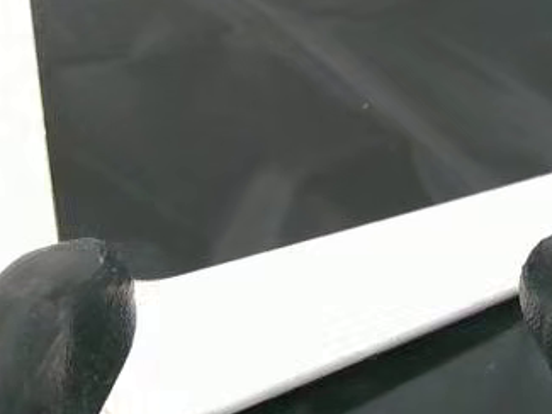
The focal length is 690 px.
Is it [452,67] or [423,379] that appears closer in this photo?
[423,379]

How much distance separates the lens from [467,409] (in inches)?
7.57

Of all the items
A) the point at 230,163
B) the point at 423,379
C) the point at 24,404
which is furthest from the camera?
the point at 230,163

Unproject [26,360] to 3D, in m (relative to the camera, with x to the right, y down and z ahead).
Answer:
(-0.024, 0.015, 0.067)

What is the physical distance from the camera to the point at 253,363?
17.6 cm

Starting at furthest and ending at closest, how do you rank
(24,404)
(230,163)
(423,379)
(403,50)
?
(403,50) > (230,163) > (423,379) > (24,404)

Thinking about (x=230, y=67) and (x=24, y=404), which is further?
(x=230, y=67)

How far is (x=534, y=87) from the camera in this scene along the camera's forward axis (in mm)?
353

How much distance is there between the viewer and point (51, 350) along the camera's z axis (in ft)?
0.231

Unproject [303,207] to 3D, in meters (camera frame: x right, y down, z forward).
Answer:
(0.010, 0.000, 0.262)

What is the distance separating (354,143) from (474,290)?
0.114 metres

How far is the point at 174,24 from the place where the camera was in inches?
15.27

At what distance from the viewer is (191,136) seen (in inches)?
11.77

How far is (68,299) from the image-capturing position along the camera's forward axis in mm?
77

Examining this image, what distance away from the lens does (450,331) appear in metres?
0.213

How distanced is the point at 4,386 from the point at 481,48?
0.365 m

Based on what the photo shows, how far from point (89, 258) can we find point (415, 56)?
31.3cm

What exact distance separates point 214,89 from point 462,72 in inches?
5.10

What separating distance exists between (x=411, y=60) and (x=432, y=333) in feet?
0.643

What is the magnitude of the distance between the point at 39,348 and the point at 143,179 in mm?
206

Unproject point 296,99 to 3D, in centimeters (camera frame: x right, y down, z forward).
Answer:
(0.9, -5.1, 33.0)

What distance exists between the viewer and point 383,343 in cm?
19.0

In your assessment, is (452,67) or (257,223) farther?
(452,67)
